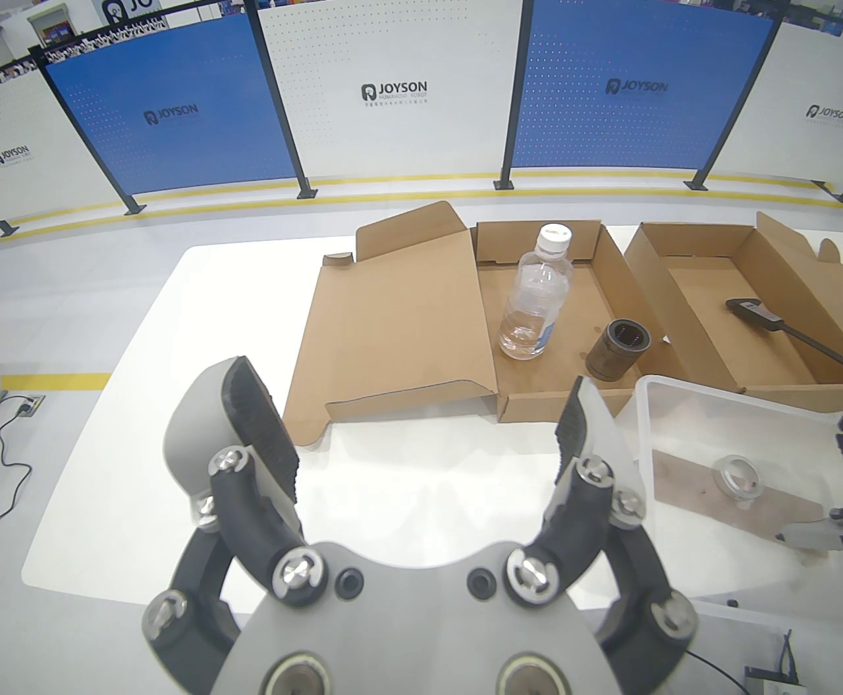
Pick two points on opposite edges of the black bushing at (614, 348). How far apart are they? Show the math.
Actual size ≈ 5.1 cm
Endpoints: (600, 336), (633, 365)
Size in pixels = √((633 − 600)² + (365 − 336)²) = 44 px
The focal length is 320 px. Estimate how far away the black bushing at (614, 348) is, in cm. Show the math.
Distance from the camera = focal length × actual size / size in pixels = 320 × 5.1 / 44 = 37.1 cm
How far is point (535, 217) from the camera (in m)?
1.999
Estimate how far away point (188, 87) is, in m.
1.813
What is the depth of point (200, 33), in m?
1.599
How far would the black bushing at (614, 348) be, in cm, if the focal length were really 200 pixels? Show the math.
Distance from the camera = focal length × actual size / size in pixels = 200 × 5.1 / 44 = 23.2 cm
